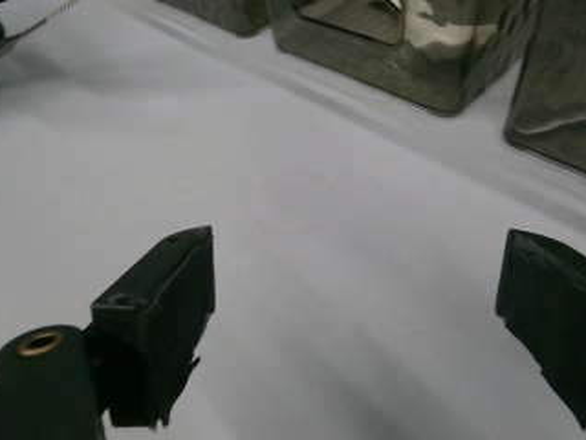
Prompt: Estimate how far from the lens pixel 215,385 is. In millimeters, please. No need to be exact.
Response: 145 millimetres

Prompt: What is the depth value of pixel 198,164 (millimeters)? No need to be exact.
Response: 225 millimetres

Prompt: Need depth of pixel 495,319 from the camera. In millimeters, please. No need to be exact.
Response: 140 millimetres

